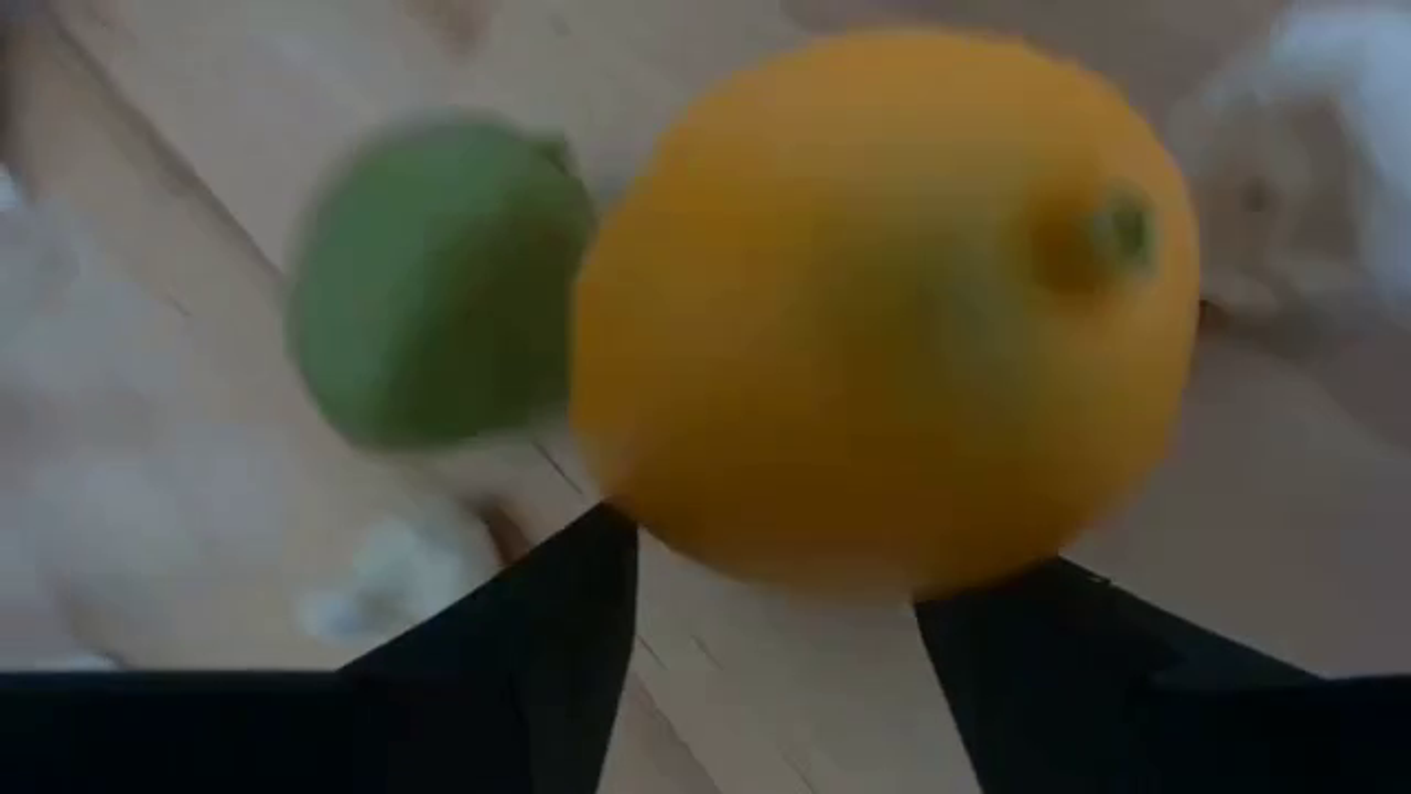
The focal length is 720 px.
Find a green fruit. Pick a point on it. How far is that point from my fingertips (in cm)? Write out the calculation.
Where the fingertips would meet: at (782, 524), depth ≈ 10.9 cm
Green fruit: at (437, 283), depth ≈ 10.7 cm
Forward = object depth − fingertip depth = 10.7 − 10.9 = -0.2 cm
Right of the fingertips ≈ -5.2 cm
Down from the fingertips ≈ -3.6 cm
Total distance = √(forward² + right² + down²) = √((-0.2)² + (-5.2)² + (-3.6)²) = 6.3 cm
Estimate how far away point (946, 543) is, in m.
0.072
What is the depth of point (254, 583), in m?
0.180
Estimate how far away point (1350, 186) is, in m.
0.075
